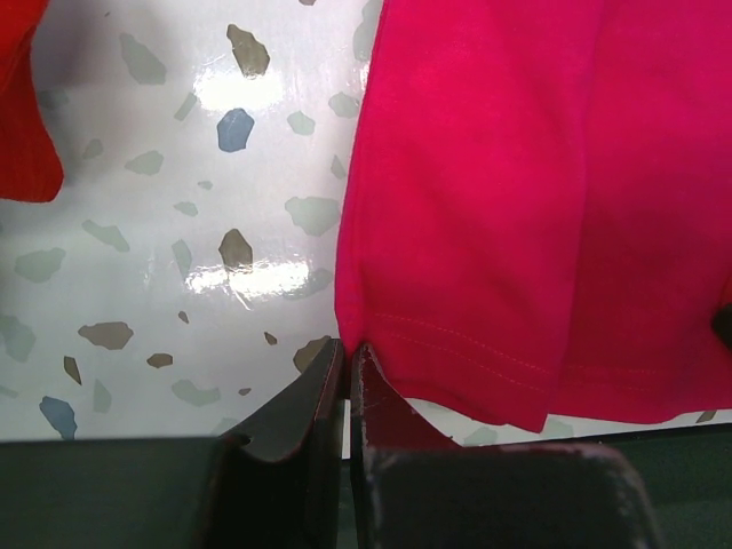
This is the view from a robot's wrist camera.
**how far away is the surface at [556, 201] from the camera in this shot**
Approx. 16 centimetres

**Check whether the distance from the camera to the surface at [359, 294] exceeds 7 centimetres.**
Yes

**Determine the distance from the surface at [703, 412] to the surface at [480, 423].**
Approx. 9 centimetres

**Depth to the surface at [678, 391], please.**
Approx. 18 centimetres

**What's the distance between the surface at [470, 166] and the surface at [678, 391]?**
Approx. 12 centimetres

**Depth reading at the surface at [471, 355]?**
Approx. 17 centimetres

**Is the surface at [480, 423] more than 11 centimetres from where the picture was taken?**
Yes

